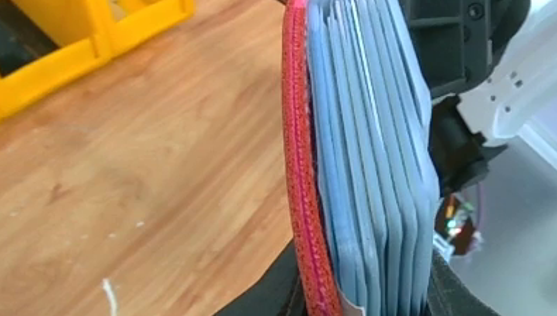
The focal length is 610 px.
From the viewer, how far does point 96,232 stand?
532 mm

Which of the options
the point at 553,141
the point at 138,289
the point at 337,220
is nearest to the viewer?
the point at 337,220

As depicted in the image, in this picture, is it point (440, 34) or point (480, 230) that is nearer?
point (440, 34)

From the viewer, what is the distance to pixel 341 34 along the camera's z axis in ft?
0.334

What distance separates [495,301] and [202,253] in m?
0.352

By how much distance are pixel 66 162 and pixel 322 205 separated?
0.494 meters

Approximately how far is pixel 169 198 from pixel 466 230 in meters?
0.360

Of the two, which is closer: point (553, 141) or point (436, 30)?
point (436, 30)

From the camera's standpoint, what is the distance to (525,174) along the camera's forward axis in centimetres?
84.2

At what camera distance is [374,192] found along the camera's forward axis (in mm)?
96

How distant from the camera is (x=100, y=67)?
62.5cm

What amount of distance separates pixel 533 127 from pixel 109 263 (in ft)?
2.166

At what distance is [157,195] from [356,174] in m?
0.494

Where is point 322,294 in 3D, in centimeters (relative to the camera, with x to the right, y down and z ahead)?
(0.7, 2.1, 9.5)

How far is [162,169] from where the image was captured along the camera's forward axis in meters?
0.590

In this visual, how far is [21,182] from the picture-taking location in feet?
1.738

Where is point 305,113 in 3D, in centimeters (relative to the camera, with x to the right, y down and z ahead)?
(0.5, -0.7, 9.7)

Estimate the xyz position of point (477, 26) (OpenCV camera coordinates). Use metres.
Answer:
(0.073, -0.049, 0.216)

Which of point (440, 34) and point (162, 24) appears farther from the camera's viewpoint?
point (162, 24)

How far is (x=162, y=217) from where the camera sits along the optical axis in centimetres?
56.4

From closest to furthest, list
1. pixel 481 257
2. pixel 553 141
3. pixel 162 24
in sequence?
1. pixel 162 24
2. pixel 481 257
3. pixel 553 141

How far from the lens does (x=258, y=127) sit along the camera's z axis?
0.670m

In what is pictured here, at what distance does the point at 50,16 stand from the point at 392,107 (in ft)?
1.837
